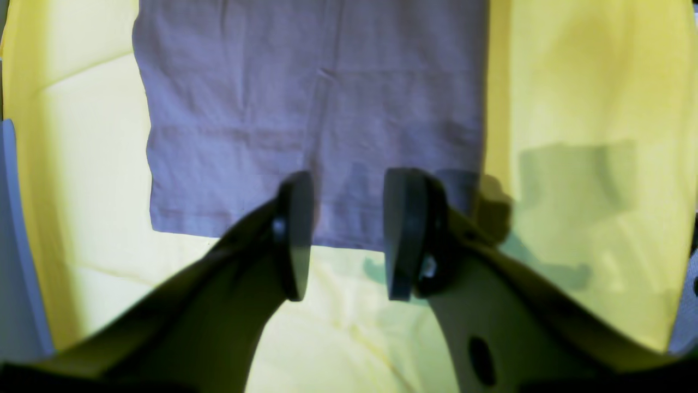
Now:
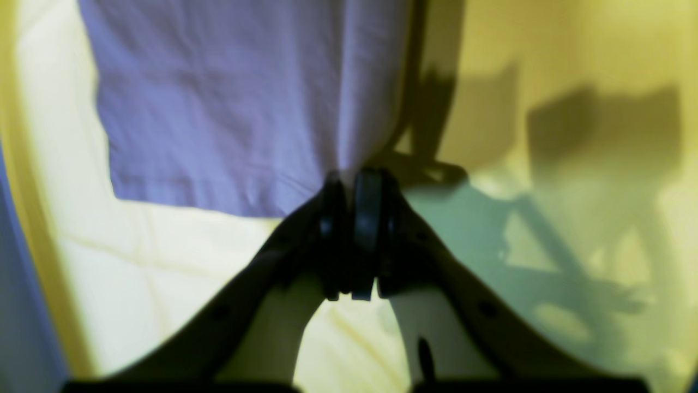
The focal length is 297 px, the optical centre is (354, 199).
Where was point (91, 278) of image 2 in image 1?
[107, 307]
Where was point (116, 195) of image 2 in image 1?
[154, 227]
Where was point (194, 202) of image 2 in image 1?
hidden
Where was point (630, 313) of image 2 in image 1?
hidden
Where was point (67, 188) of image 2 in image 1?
[95, 219]
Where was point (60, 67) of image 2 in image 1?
[108, 114]
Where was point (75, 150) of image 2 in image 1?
[111, 186]
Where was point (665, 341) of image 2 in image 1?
hidden
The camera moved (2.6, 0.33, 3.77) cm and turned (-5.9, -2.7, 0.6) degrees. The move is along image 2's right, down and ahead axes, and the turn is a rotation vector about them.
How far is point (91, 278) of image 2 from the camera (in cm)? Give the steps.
Match in image 1: (107, 307)
Lens distortion: small
With the camera's turn undone = (107, 307) rotated by (5.9, 2.7, -0.6) degrees = (138, 273)
Disparity in x = 138 - 91 = 47 px
Pixels from centre = 138 - 354 = -216 px
Depth = (focal length · move right - pixels from centre · move ahead) / disparity = (297 · 2.6 - (-216) · 3.77) / 47 = (772.2 - (-814.32)) / 47 = 1586.52 / 47 = 33.8 cm
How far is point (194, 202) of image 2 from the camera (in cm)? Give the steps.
Match in image 1: hidden, so can't triangulate
Depth by eye ≈ 22.0 cm
